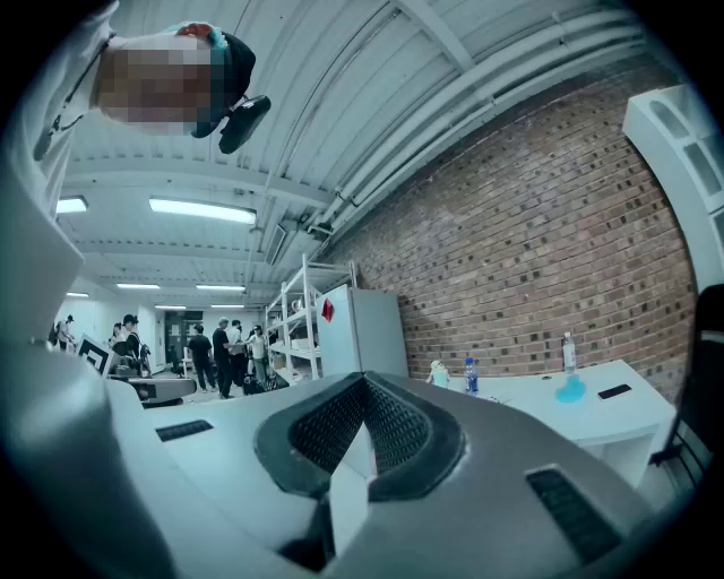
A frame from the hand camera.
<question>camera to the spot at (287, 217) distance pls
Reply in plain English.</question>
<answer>It's about 7.5 feet away.</answer>
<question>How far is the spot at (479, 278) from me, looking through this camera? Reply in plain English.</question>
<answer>Maybe 3.3 feet.</answer>
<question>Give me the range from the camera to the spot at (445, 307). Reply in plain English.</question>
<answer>It's roughly 3.9 feet from the lens.</answer>
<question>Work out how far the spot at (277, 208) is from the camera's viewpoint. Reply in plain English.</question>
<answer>The spot at (277, 208) sits about 6.8 feet away.</answer>
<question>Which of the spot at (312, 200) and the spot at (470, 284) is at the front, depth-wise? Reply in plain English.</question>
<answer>That's the spot at (470, 284).</answer>
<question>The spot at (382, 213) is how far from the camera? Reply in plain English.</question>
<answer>Roughly 5.7 feet.</answer>
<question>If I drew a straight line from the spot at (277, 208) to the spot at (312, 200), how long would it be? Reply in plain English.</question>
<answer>~2.1 feet</answer>
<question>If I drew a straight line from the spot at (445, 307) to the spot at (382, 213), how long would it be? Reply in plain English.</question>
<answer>~3.8 feet</answer>
